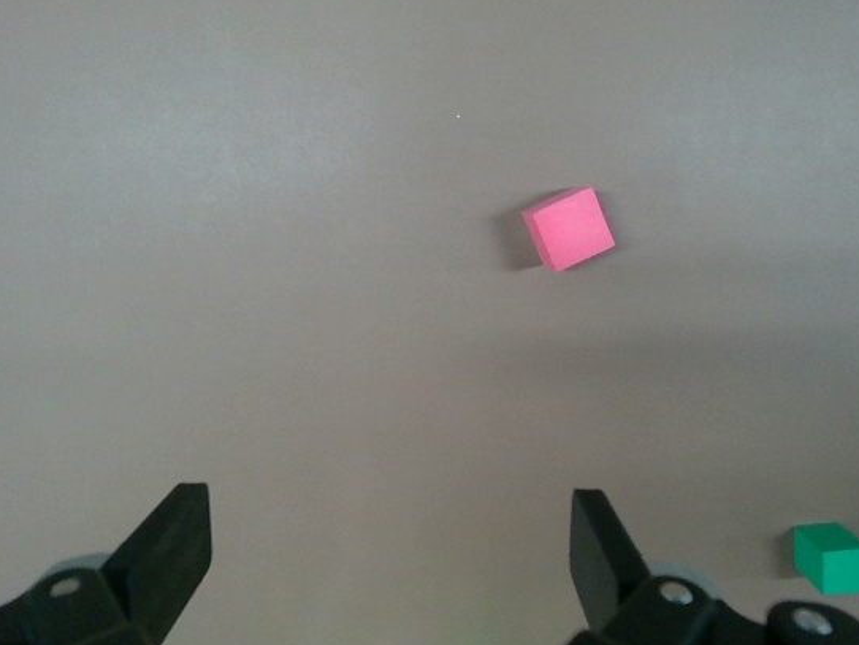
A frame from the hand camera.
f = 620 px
the red cube seen at (571, 230) lateral offset from the gripper axis	Right 139 millimeters
forward reach from the gripper tips to the red cube seen at (571, 230)	405 millimeters
the red cube seen at (571, 230) vertical displacement from TCP boresight, wrist camera	Up 82 millimeters
